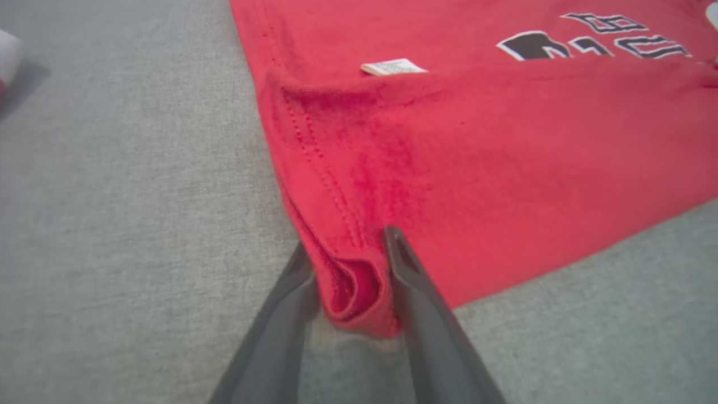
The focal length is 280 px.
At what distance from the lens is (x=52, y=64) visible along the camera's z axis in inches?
5.23

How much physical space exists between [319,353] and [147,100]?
12.7 cm

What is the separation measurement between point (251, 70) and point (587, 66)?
0.602 feet

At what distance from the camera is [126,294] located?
0.08 meters

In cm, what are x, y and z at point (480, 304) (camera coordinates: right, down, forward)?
(4.1, 3.4, 9.5)

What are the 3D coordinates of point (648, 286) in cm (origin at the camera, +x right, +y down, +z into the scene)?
(10.8, 3.2, 10.0)

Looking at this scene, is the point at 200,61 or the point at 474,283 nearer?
the point at 474,283

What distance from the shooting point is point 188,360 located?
0.08 m

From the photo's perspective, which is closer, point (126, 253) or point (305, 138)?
point (126, 253)

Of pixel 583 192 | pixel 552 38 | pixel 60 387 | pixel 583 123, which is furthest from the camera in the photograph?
pixel 552 38

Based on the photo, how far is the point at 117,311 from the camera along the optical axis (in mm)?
79

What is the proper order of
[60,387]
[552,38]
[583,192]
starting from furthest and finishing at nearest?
1. [552,38]
2. [583,192]
3. [60,387]

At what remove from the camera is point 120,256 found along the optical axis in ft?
0.28

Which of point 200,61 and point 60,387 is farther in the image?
point 200,61

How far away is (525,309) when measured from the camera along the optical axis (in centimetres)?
9.2

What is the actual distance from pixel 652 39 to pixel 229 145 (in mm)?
274

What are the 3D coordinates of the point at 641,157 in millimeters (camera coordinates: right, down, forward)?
(133, -21, 126)

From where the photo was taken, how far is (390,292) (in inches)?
3.37

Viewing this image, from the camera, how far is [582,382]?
0.08 metres

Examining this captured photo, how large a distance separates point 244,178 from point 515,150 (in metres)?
0.11

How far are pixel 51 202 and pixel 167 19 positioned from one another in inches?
5.07

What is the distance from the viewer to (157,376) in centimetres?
7.4

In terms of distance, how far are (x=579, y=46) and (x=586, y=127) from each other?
0.237ft
